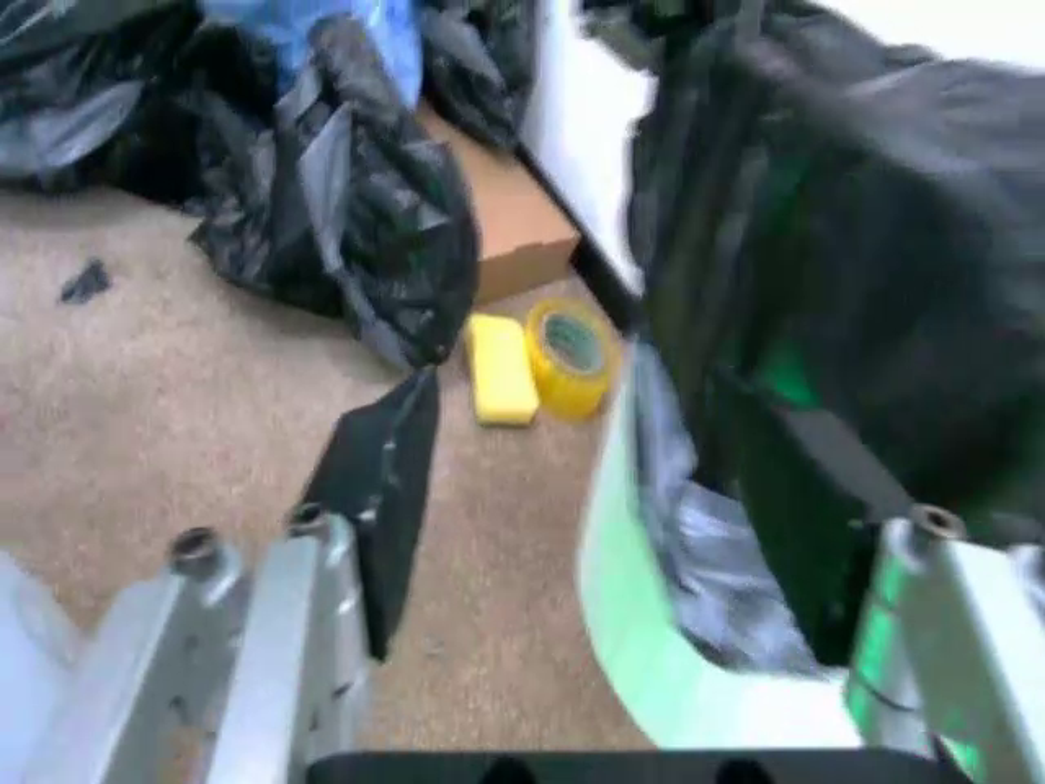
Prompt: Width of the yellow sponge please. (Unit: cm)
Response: 7.0

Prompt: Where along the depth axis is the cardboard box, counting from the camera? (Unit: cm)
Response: 71.0

